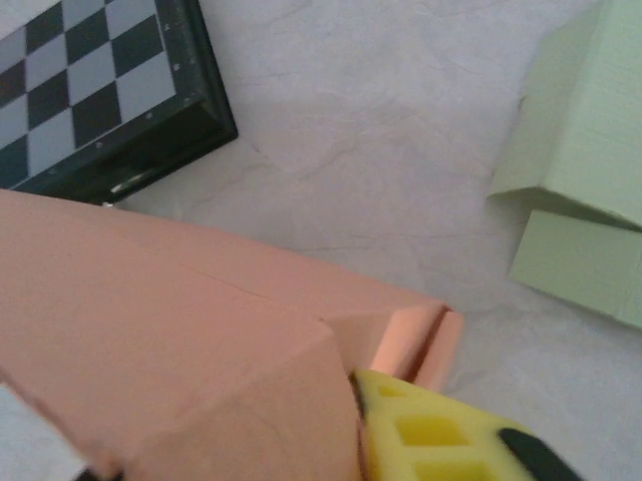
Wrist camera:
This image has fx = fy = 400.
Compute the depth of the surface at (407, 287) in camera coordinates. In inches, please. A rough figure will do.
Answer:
8 inches
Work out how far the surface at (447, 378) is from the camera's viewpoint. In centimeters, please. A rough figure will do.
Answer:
18 centimeters
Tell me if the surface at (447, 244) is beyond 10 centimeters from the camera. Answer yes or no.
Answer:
yes
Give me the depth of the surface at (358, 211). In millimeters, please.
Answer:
223 millimeters
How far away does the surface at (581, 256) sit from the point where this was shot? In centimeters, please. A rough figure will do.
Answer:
17 centimeters
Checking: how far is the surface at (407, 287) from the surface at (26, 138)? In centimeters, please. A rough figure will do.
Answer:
28 centimeters
